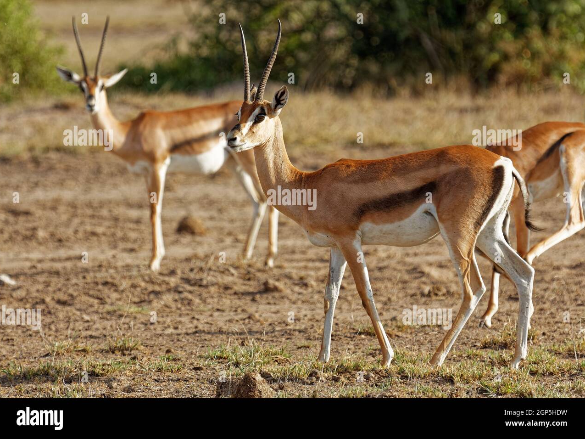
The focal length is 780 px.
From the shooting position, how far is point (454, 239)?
5.36 meters

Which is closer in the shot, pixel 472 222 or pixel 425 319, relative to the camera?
pixel 472 222

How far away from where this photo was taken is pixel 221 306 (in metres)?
7.66

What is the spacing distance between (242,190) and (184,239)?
203cm

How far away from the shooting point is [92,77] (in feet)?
30.7

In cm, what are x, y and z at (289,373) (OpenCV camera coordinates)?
(-2, 109, 555)

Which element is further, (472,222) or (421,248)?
(421,248)

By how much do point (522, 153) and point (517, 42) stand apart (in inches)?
427

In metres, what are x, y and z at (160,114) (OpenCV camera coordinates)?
(-1.60, -1.27, 9.48)

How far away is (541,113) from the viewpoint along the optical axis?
14324 mm

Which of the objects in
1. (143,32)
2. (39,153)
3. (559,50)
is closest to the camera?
(39,153)

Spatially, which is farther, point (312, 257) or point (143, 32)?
point (143, 32)

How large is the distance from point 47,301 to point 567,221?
196 inches

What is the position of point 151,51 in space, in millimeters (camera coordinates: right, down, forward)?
(-4516, -5377, 25152)

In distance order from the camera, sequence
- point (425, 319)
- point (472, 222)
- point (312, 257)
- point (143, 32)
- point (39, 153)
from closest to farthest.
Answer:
point (472, 222) < point (425, 319) < point (312, 257) < point (39, 153) < point (143, 32)

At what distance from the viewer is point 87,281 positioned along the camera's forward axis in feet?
27.1

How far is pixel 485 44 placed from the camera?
16.9 metres

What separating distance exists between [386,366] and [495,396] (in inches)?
32.3

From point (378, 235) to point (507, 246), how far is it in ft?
3.08

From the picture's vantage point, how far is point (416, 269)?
336 inches

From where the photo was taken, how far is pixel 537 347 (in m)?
6.18

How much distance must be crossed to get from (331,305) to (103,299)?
9.60ft

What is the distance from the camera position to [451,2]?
16690 millimetres
